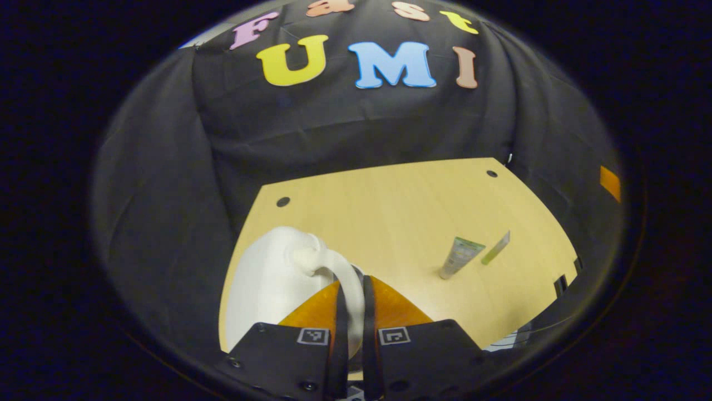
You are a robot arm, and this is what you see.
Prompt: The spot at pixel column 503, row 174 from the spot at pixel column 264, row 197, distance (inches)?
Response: 47.0 in

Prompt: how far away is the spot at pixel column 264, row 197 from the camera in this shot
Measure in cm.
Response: 73.5 cm

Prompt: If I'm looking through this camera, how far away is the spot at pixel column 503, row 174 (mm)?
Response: 677 mm

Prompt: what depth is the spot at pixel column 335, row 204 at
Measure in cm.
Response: 64.7 cm

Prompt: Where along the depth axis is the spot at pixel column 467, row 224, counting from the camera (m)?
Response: 0.490 m

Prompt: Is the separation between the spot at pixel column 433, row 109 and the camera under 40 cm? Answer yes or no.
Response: no

